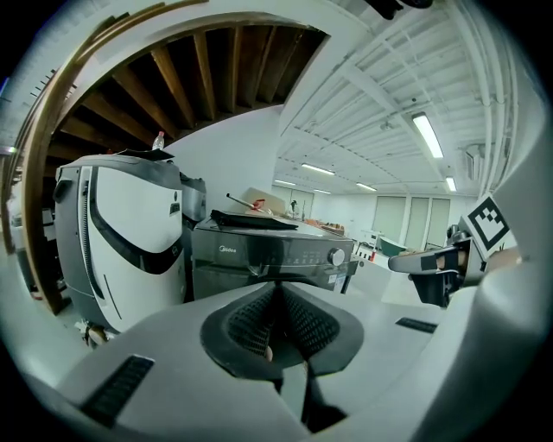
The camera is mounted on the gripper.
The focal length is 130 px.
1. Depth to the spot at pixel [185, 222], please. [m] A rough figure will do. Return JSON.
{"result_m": 1.0}
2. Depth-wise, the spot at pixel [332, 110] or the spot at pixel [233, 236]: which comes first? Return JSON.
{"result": "spot at pixel [233, 236]"}
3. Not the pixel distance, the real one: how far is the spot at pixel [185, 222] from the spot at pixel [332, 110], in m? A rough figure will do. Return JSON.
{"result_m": 2.8}
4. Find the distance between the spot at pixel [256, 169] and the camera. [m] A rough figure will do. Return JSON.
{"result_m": 1.9}
